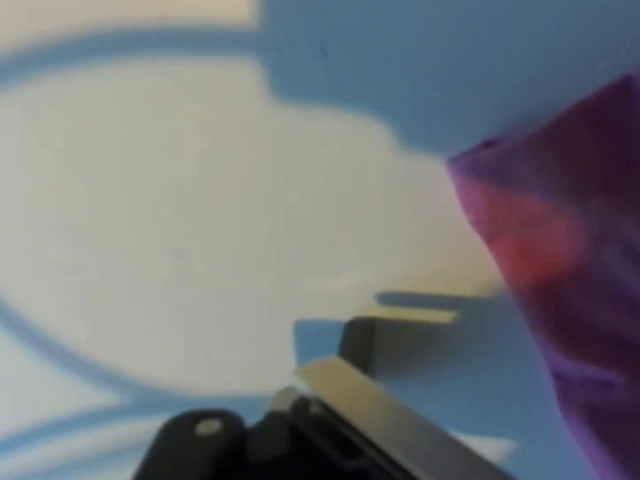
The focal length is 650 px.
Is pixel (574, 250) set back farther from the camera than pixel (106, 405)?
nope
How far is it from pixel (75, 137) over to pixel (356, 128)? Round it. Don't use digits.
six centimetres
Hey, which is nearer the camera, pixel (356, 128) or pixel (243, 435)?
pixel (243, 435)
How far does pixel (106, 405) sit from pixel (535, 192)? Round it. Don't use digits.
twelve centimetres
